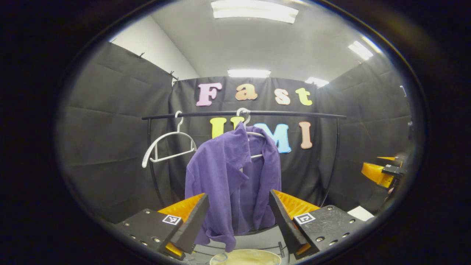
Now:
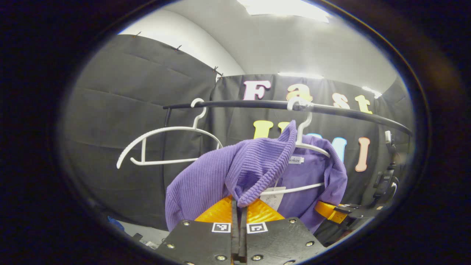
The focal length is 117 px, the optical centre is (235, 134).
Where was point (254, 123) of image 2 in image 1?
[211, 121]
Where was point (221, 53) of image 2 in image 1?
[175, 55]
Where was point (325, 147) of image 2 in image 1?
[261, 132]
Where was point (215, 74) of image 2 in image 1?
[171, 79]
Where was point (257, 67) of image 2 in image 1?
[209, 66]
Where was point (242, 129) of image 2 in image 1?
[201, 127]
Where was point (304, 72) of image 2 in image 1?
[252, 71]
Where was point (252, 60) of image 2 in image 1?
[203, 60]
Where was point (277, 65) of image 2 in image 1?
[229, 65]
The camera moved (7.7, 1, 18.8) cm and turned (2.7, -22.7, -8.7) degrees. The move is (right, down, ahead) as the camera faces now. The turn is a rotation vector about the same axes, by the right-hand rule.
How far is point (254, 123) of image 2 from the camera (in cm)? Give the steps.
In image 1: (211, 121)
Lens distortion: small
Corrected for the turn = (211, 121) rotated by (-2.7, 22.7, 8.7) degrees = (260, 127)
Parallax in x = 260 - 254 = 6 px, too small to triangulate
Estimated depth: about 98.9 cm
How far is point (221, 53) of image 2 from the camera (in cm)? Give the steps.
In image 1: (175, 55)
Lens distortion: too large to triangulate
Estimated depth: about 175.7 cm
